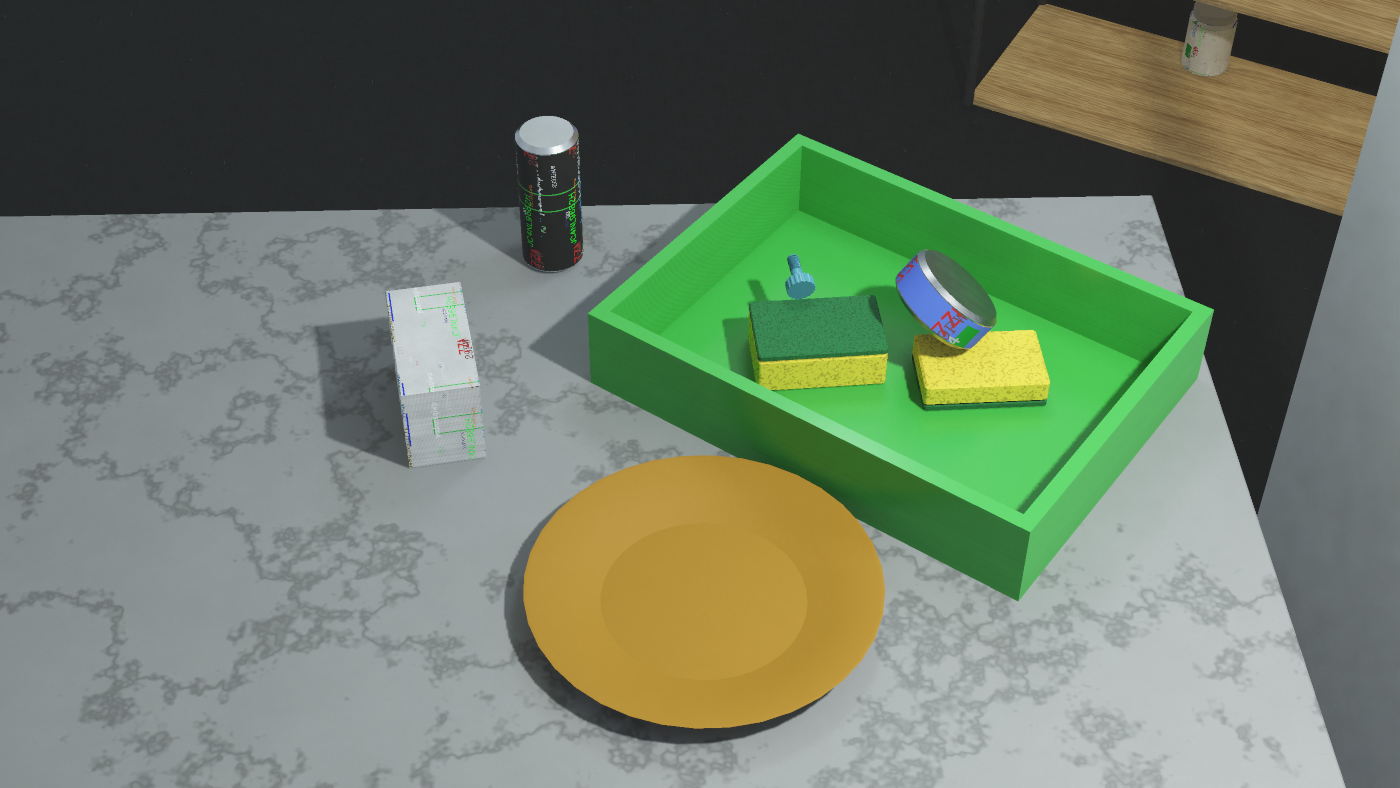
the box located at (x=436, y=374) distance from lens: 5 ft
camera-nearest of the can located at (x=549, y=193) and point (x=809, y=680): point (x=809, y=680)
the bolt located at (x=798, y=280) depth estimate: 5 ft
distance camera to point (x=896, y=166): 10 ft
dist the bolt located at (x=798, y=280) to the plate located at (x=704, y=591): 1 ft
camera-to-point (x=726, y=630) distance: 5 ft
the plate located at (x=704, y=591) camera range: 5 ft
